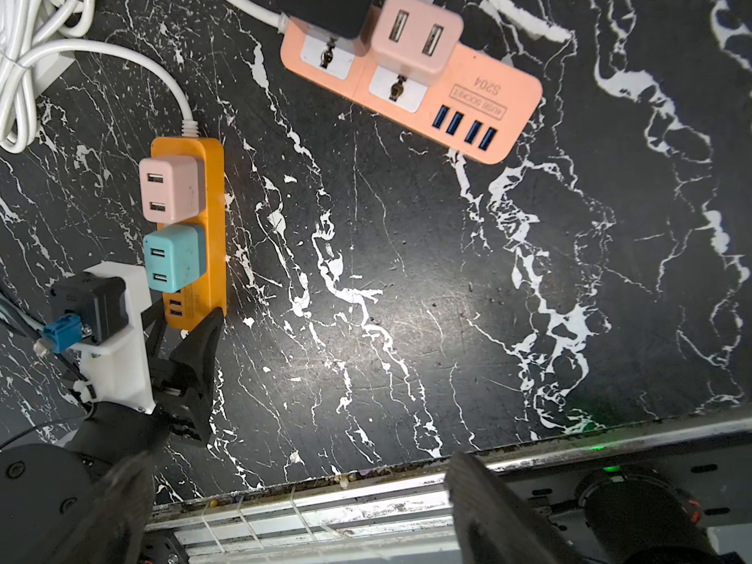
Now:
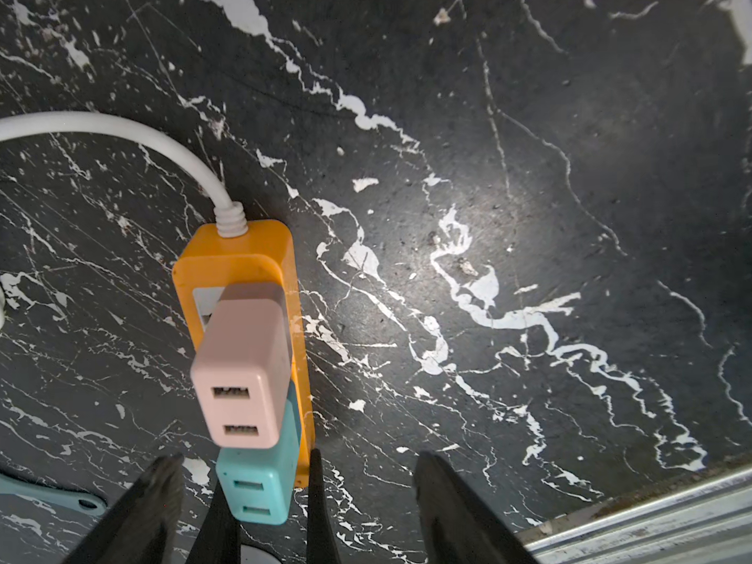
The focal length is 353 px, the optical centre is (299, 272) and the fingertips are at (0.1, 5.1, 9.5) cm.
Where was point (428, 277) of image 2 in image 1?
[308, 247]
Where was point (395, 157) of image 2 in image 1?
[307, 172]
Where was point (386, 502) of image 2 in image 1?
[245, 414]
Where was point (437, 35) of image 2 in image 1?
[338, 123]
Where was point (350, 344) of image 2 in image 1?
[257, 274]
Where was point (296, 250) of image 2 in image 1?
[244, 198]
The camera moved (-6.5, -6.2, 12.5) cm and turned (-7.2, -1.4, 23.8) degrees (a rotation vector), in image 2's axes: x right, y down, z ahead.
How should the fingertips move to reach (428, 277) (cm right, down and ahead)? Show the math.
In image 1: (308, 247)
Lens distortion: small
Without the rotation = (308, 247) rotated by (7.2, 1.4, -23.8) degrees = (296, 200)
Shift in x = 296 − 428 = -132 px
Pixels from centre = 296 − 299 = -3 px
Depth = (focal length × move right − pixels from centre × move ahead) ÷ shift = (353 × (-6.5) − (-3) × 12.5) ÷ (-132) = (-2294.5 − (-37.5)) ÷ (-132) = -2257 ÷ (-132) = 17.1 cm
Right of the camera = (x − centre x) × depth ÷ focal length = (428 − 299) × 17.1 ÷ 353 = 6.2 cm
Down from the camera = (y − centre y) × depth ÷ focal length = (277 − 272) × 17.1 ÷ 353 = 0.2 cm
Offset = (right, down, depth) − fingertips = (6.2, 0.2, 17.1) − (0.1, 5.1, 9.5) = (6.1, -4.9, 7.6) cm
Would the fingertips close on that exact spot? no
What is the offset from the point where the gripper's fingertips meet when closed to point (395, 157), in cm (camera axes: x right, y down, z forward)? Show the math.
In image 1: (307, 172)
Lens distortion: small
Without the rotation = (307, 172) rotated by (7.2, 1.4, -23.8) degrees = (264, 127)
Shift in x = 264 − 395 = -131 px
Pixels from centre = 264 − 299 = -35 px
Depth = (focal length × move right − pixels from centre × move ahead) ÷ shift = (353 × (-6.5) − (-35) × 12.5) ÷ (-131) = (-2294.5 − (-437.5)) ÷ (-131) = -1857 ÷ (-131) = 14.2 cm
Right of the camera ≈ 3.8 cm
Down from the camera ≈ -4.3 cm
Offset = (right, down, depth) − fingertips = (3.8, -4.3, 14.2) − (0.1, 5.1, 9.5) = (3.7, -9.4, 4.7) cm
Would the fingertips close on that exact spot? no
